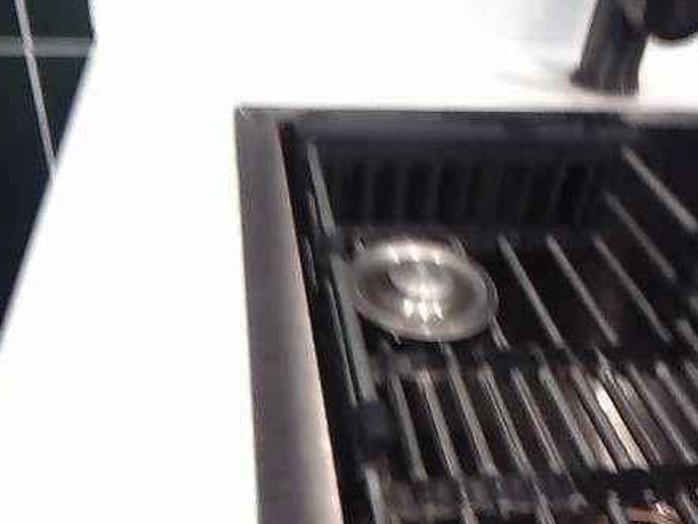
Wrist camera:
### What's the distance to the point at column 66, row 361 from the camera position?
Maybe 9.9in.

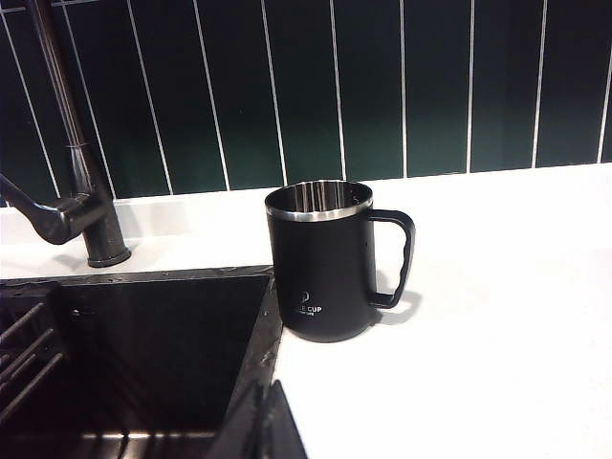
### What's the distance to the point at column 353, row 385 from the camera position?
Maybe 11.6in.

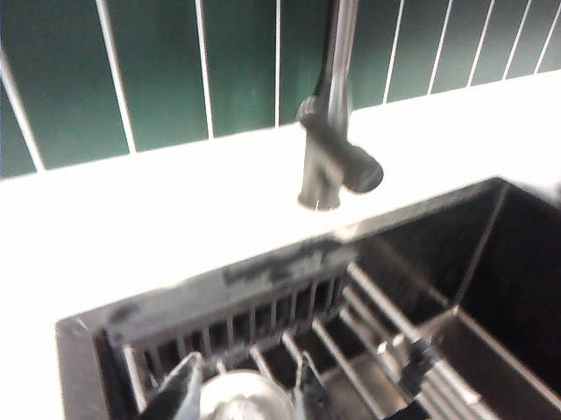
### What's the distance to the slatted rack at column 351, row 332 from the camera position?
Maybe 14.9in.

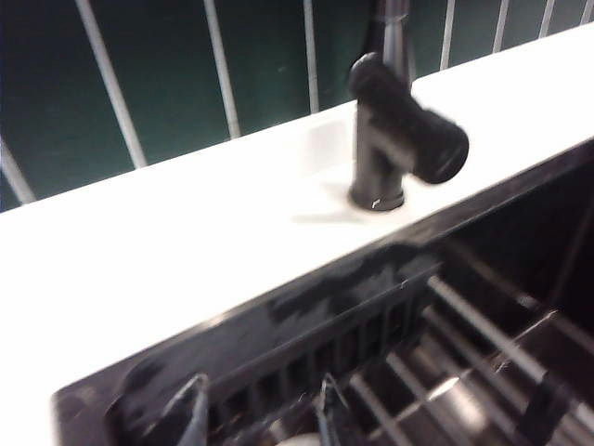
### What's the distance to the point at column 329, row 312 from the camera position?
Maybe 10.3in.

